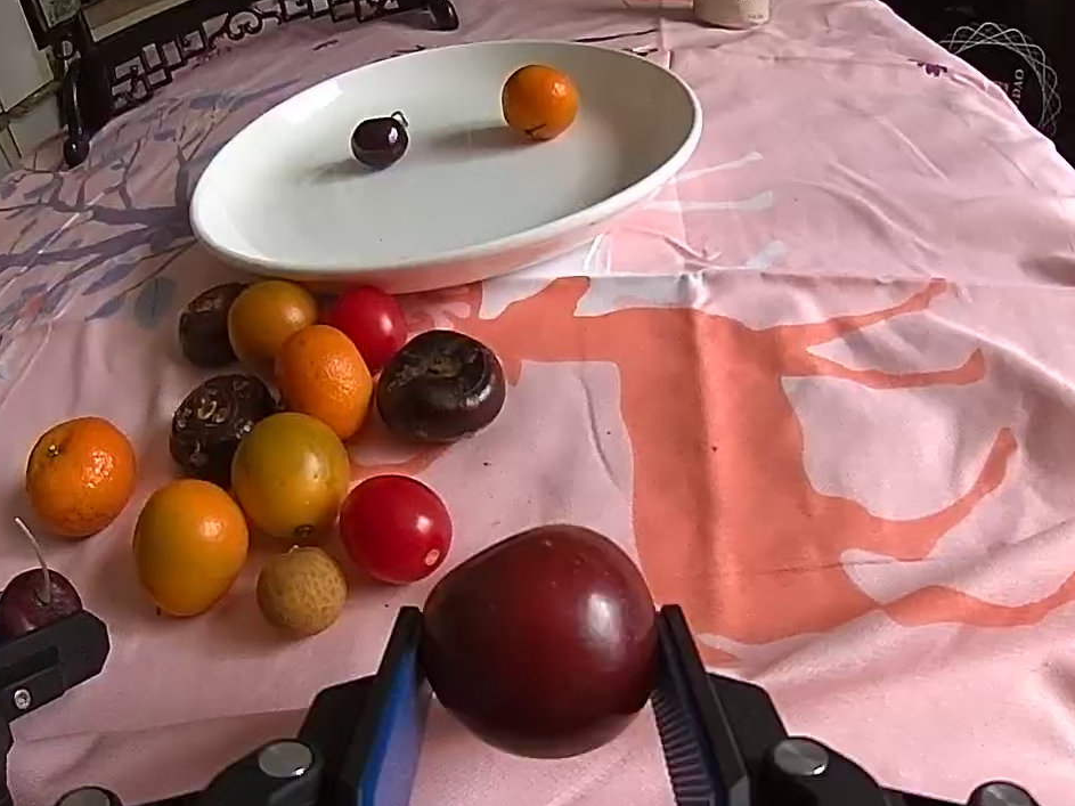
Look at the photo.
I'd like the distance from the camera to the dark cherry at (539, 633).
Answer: 105 mm
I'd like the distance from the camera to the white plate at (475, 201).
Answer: 312 mm
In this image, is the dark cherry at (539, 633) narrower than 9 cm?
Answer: yes
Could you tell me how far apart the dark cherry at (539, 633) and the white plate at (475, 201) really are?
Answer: 253 mm
